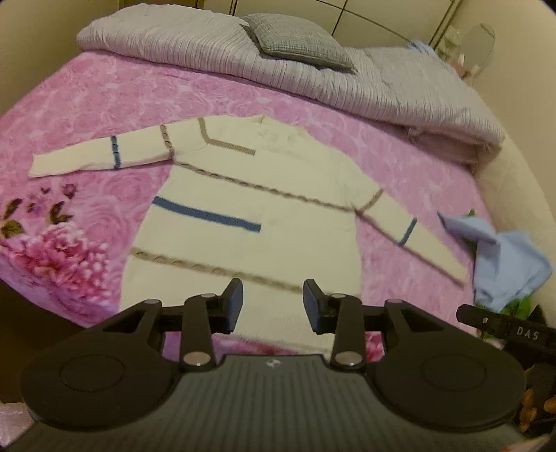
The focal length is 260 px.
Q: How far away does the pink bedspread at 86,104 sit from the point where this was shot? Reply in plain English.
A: Seen from the camera, the pink bedspread at 86,104 lies at a depth of 60.7 cm.
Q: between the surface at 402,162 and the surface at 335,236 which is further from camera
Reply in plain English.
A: Between the surface at 402,162 and the surface at 335,236, the more distant from the lens is the surface at 402,162.
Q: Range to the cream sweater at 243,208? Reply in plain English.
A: The distance from the camera to the cream sweater at 243,208 comes out to 54.7 cm.
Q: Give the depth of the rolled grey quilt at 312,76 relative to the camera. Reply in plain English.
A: The image puts the rolled grey quilt at 312,76 at a depth of 83.2 cm.
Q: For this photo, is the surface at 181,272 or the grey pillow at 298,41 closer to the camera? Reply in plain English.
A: Depth-wise, of the surface at 181,272 and the grey pillow at 298,41, the nearer is the surface at 181,272.
